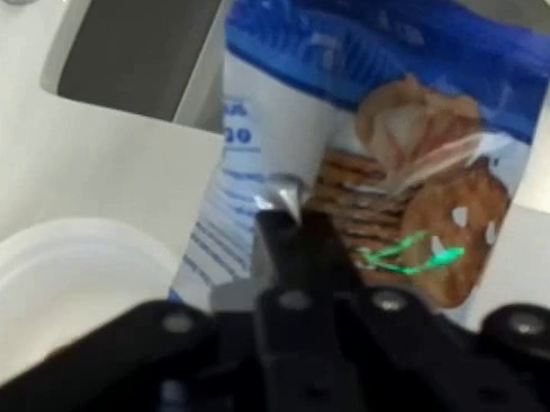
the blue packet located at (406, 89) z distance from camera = 17.5 cm
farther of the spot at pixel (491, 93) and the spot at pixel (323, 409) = the spot at pixel (491, 93)
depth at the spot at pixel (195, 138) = 42.9 cm
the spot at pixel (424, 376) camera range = 10.7 cm
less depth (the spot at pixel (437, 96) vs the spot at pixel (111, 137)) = the spot at pixel (437, 96)
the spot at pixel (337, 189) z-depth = 17.5 cm
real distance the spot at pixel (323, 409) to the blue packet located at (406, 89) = 9.4 cm
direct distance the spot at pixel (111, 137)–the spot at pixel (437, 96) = 29.5 cm
